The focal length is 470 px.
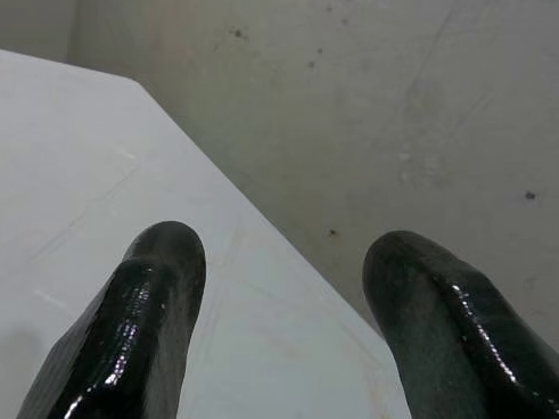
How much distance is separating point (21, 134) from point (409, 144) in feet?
1.485

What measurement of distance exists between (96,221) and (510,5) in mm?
502

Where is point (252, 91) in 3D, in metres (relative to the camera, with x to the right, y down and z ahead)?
(-0.051, -0.217, 0.851)

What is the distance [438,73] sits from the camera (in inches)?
23.12

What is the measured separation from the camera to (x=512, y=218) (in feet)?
1.681

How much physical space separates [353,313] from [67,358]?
31.8 cm

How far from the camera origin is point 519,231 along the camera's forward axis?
50.6 cm

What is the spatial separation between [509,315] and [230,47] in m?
0.896

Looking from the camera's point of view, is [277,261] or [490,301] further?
[277,261]

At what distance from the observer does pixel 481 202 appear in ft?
1.767

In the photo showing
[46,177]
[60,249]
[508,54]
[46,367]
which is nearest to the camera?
[46,367]

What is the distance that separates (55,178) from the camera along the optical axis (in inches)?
14.70

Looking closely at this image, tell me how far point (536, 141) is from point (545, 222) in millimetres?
86

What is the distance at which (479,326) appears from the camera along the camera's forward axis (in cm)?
6.8

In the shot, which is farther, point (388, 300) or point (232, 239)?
point (232, 239)

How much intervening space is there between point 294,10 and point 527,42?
1.321ft

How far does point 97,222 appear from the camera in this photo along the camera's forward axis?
0.338m

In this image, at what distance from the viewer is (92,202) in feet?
1.190

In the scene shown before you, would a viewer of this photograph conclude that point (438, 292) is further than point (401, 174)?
No

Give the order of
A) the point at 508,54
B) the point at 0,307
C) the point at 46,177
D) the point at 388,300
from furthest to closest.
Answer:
the point at 508,54, the point at 46,177, the point at 0,307, the point at 388,300

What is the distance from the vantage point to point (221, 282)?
330mm

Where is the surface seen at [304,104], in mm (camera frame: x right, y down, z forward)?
(41, -176, 778)

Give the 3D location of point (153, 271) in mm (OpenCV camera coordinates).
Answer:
(-20, 10, 74)
